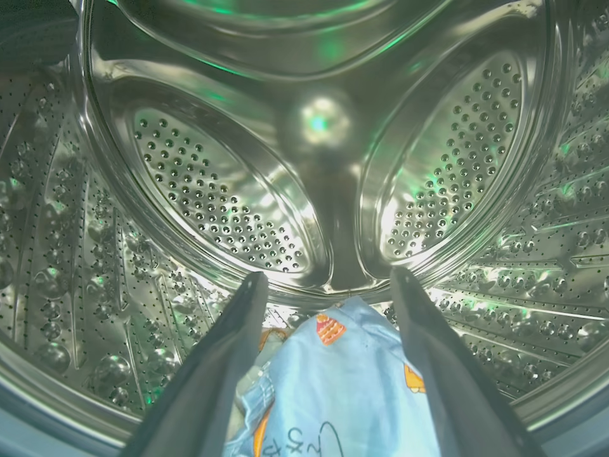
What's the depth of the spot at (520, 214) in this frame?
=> 0.307m
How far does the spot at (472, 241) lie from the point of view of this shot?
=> 0.355m
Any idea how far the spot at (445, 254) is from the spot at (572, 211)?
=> 0.153m
